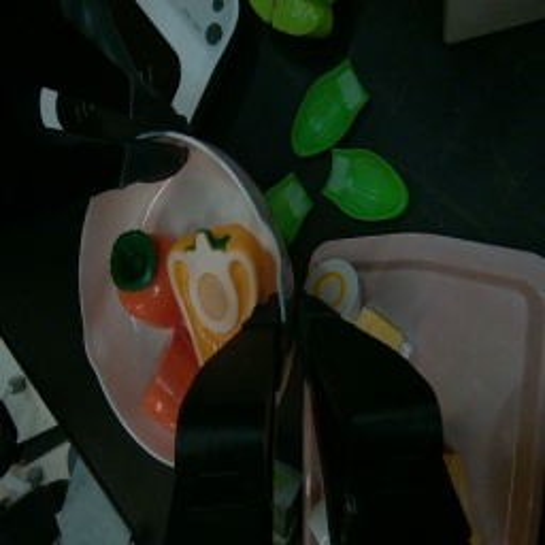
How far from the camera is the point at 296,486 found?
24.9 centimetres

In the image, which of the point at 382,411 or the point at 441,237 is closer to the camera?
the point at 382,411

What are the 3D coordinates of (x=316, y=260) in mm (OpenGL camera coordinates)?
(30, 5, -239)

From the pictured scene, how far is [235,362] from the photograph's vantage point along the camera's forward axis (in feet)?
0.29

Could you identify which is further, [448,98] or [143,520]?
[143,520]

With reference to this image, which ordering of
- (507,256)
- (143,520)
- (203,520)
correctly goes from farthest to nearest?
1. (143,520)
2. (507,256)
3. (203,520)

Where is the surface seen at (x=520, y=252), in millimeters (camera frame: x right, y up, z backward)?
(141, 8, -190)

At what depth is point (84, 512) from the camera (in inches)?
22.09

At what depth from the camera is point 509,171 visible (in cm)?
19.0

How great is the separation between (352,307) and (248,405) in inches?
5.97

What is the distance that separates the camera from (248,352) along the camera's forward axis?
0.313 feet

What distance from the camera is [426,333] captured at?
0.713 feet

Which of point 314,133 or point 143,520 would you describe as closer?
point 314,133

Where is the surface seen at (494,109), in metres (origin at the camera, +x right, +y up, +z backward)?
(0.127, 0.070, -0.191)

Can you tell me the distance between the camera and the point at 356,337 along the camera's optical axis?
100 mm

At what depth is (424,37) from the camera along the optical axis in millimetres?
203

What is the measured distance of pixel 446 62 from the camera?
19.9 cm

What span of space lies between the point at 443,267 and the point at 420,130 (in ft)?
0.21

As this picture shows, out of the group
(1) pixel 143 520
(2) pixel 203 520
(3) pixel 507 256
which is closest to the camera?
(2) pixel 203 520

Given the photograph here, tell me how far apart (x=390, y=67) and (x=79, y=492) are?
66.3 cm

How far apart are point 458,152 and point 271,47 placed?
13.7 cm

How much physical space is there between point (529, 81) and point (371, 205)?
0.10 m

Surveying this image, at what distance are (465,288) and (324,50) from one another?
5.85 inches
